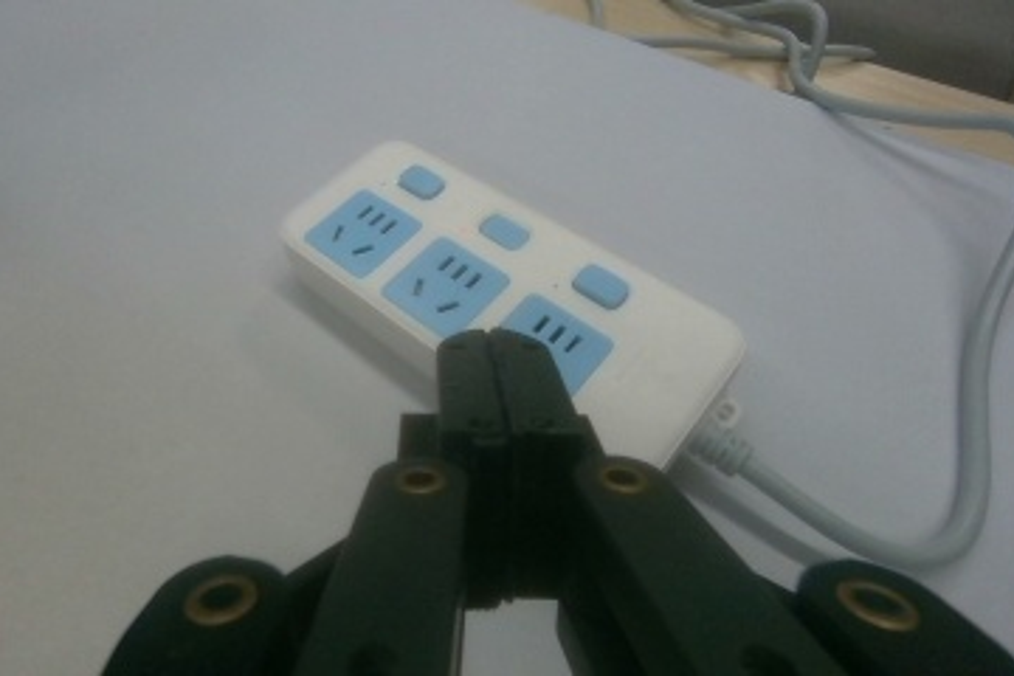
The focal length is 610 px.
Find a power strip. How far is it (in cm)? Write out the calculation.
Pixel: (432, 257)
Edges: (312, 197), (702, 416)
Apparent span = √((702 − 312)² + (416 − 197)²) = 447 px
True span ≈ 16.4 cm
Depth = focal length × true span ÷ apparent span = 610 × 16.4 ÷ 447 = 22.4 cm
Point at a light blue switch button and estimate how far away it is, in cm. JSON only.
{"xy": [601, 288], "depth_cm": 20.7}
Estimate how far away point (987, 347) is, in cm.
22.7
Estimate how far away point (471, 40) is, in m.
0.37
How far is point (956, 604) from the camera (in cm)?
17.9
